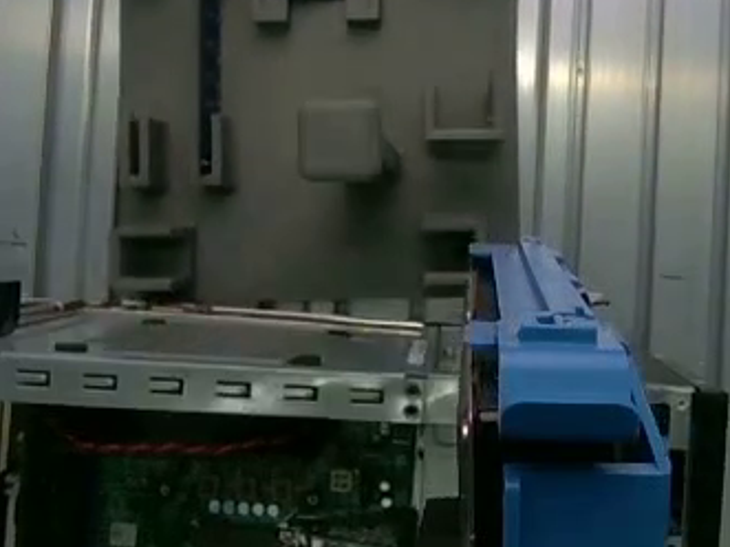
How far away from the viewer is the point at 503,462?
117mm

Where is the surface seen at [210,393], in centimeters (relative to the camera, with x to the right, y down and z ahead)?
(-5.0, 3.9, 30.2)

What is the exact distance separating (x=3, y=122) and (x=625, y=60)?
0.33 metres

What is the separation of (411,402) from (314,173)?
0.297 feet

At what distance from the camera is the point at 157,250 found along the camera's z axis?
0.45 metres

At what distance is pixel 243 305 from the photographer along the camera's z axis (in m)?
0.47

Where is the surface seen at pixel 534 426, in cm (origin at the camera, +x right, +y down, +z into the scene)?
(2.2, 2.0, 11.3)

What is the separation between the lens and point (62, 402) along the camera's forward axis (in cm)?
30.7

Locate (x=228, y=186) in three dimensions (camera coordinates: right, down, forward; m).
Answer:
(-0.069, -0.045, 0.460)

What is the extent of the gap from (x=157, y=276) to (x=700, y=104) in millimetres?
295

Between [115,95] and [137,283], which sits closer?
[137,283]

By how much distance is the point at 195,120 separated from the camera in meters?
0.46

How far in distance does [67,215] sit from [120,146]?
0.06m

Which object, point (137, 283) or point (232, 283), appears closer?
point (137, 283)

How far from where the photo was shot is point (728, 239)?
45.0cm

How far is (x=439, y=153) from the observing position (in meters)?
0.46

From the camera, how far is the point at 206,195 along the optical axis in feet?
1.53

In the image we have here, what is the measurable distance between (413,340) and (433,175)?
113 millimetres

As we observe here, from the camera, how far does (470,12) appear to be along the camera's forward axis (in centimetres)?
45.1

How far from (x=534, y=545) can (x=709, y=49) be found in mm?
403
